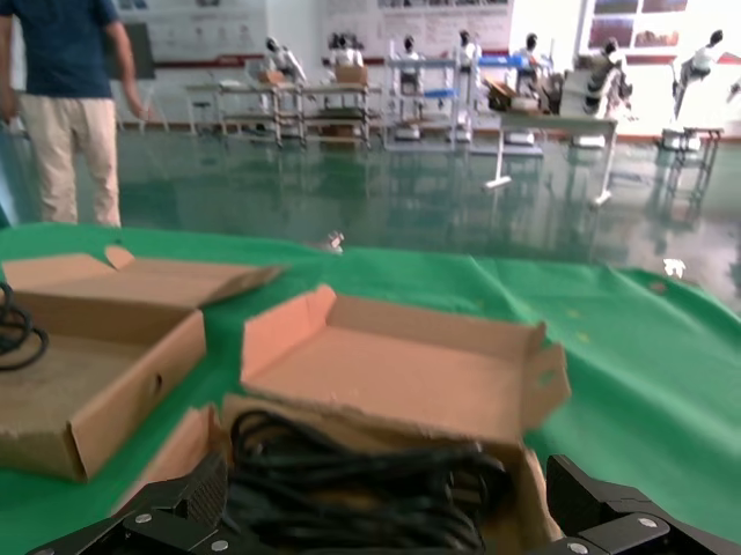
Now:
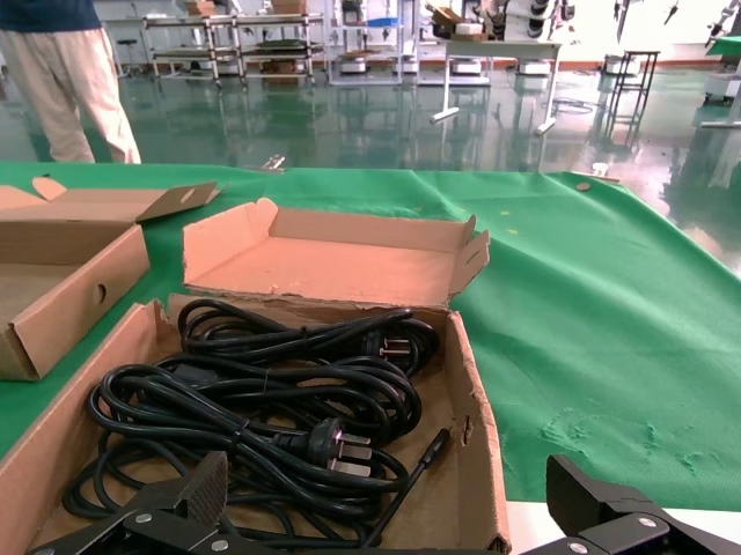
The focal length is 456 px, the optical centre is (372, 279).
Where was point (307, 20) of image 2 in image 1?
[367, 89]
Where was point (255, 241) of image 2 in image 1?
[312, 331]
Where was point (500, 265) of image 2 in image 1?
[572, 380]
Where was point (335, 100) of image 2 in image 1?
[388, 163]
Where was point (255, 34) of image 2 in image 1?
[317, 101]
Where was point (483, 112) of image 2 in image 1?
[534, 182]
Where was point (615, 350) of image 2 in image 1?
[718, 508]
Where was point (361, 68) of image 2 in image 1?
[415, 135]
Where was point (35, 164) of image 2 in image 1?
[109, 229]
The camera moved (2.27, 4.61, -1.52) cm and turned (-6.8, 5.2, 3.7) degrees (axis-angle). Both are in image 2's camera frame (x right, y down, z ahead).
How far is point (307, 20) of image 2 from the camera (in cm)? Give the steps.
Same point in image 1: (367, 89)
Lens distortion: small
With the camera's turn undone = (367, 89) rotated by (6.8, -5.2, -3.7) degrees = (309, 22)
Parallax in x = 309 - 307 = 2 px, too small to triangulate
Depth ~ 371.4 cm
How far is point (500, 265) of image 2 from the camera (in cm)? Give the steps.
Same point in image 1: (572, 380)
Lens distortion: small
With the camera's turn undone = (572, 380) rotated by (6.8, -5.2, -3.7) degrees = (526, 311)
Parallax in y = 311 - 265 = 46 px
Pixels from centre = 311 - 279 = 32 px
Depth = (focal length * move down - pixels from centre * move ahead) / parallax = (456 * 4.61 - 32 * (-1.52)) / 46 = (2102.16 - (-48.64)) / 46 = 2150.8 / 46 = 46.8 cm
